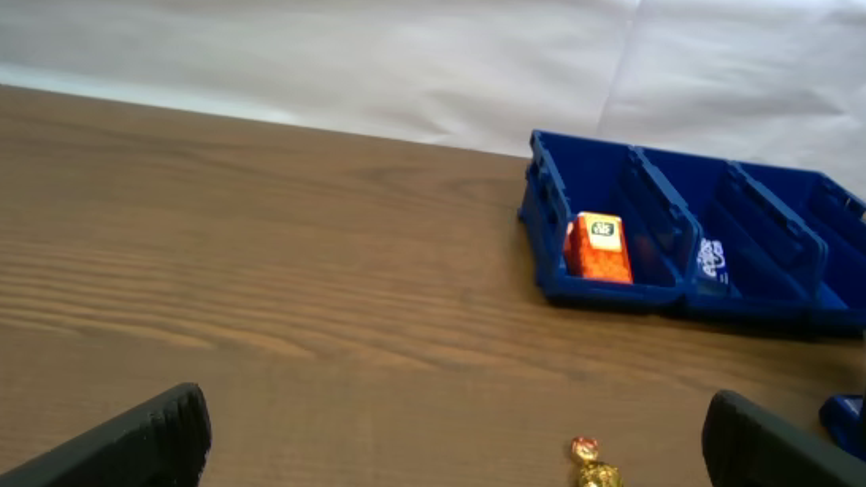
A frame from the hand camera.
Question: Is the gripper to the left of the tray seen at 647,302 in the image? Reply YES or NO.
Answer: YES

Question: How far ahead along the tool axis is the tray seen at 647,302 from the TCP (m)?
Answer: For the fingertips to be even with the tray seen at 647,302, the arm must advance 0.256 m.

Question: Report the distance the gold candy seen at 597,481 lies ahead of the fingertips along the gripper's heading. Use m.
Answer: Counting only the direction the gripper points, the gold candy seen at 597,481 is ahead of the jaw tips by 0.110 m.

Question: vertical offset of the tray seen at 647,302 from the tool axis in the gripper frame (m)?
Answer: For the arm to point straight at the tray seen at 647,302, its up/down shift in the gripper frame is 0.143 m down.

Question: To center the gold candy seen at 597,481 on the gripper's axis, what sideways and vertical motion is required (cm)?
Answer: In the end effector's frame, pointing the fingers straight at the gold candy seen at 597,481 calls for a shift of 7.0 cm to the right and 15.6 cm down.

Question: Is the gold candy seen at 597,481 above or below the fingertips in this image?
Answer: The gold candy seen at 597,481 appears below the fingertips in the image.

